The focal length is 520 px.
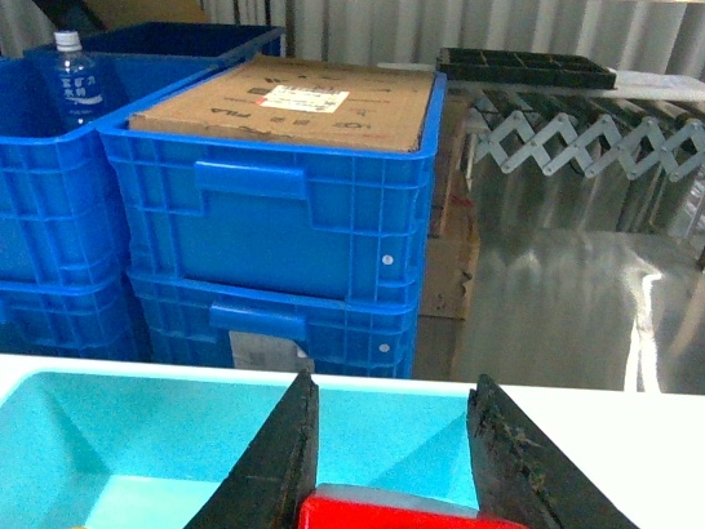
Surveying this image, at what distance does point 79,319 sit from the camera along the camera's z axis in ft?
1.801

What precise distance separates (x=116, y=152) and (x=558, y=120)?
115.0cm

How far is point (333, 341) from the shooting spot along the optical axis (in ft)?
1.818

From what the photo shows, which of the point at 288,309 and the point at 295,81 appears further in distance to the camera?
the point at 295,81

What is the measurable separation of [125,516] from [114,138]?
12.87 inches

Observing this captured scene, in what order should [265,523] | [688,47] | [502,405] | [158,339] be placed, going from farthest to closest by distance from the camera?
[688,47]
[158,339]
[502,405]
[265,523]

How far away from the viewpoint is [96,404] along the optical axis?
1.183 feet

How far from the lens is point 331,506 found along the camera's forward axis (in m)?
0.072

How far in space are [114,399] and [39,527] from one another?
0.102 meters

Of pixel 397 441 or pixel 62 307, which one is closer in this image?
pixel 397 441

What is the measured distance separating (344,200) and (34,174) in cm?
28.5

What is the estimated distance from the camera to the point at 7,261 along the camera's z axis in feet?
1.725

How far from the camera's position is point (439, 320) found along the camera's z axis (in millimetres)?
1035

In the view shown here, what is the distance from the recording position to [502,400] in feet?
0.290

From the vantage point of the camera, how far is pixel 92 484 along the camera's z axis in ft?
1.260

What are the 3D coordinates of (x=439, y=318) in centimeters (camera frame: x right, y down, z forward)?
(17.3, 10.8, 103.8)

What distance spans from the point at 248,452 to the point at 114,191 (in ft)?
1.730

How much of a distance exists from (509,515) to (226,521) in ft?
0.139

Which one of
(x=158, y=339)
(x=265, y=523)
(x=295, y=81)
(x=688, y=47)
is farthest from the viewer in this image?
(x=688, y=47)

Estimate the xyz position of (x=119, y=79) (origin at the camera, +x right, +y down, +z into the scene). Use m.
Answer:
(-0.374, -0.298, 0.825)

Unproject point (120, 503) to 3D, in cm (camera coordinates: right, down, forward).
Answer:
(-17.0, 17.6, 37.3)

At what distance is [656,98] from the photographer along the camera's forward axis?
1466 millimetres
